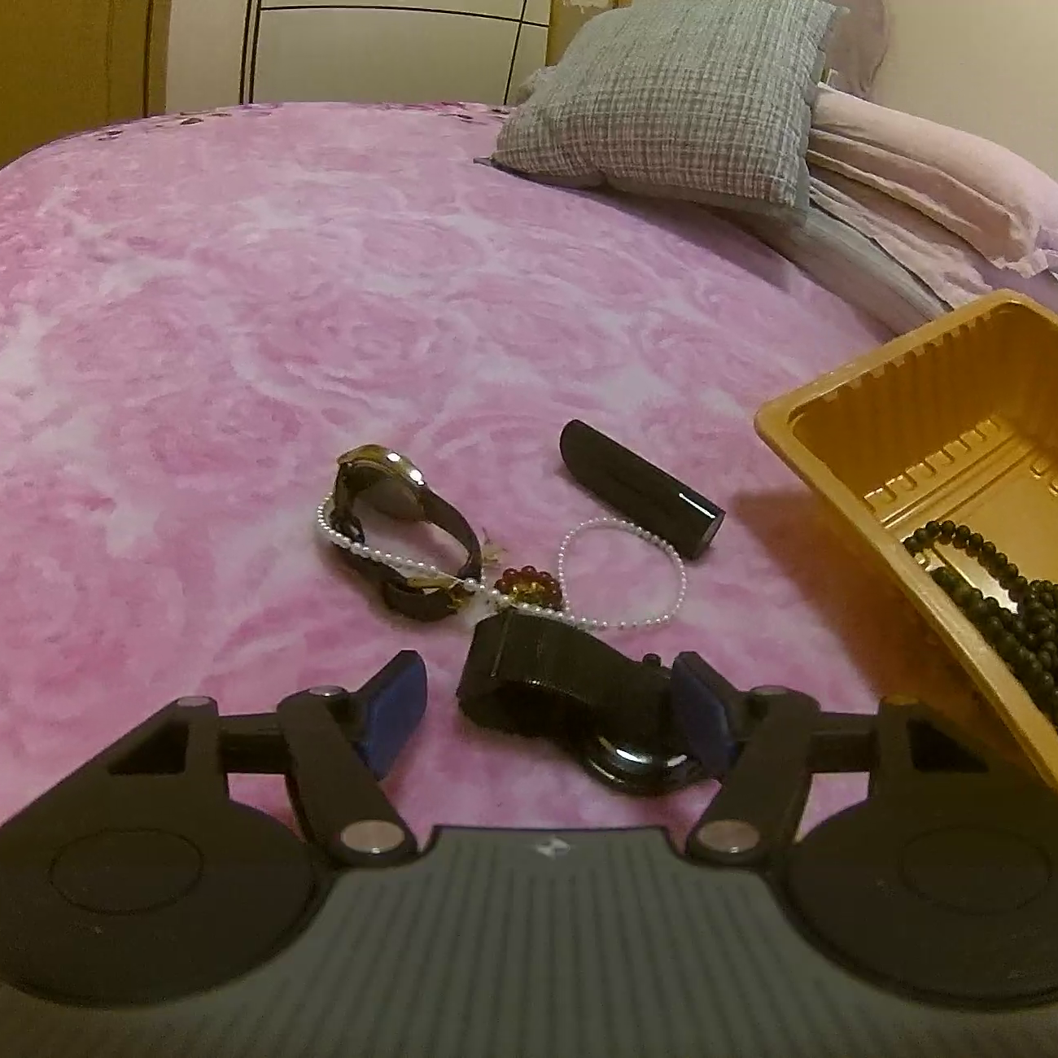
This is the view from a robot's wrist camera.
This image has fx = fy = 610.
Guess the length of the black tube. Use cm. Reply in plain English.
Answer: The real-world length of the black tube comes to approximately 7.6 cm.
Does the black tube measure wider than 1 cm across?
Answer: yes
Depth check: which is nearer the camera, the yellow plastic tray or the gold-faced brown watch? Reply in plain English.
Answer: Of the two, the yellow plastic tray and the gold-faced brown watch, the one nearest the camera is the gold-faced brown watch.
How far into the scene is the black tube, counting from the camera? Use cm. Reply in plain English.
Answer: From where the picture was taken, the black tube is about 23.8 cm away.
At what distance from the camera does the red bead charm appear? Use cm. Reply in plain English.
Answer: Looking through the camera, the red bead charm is about 19.6 cm away.
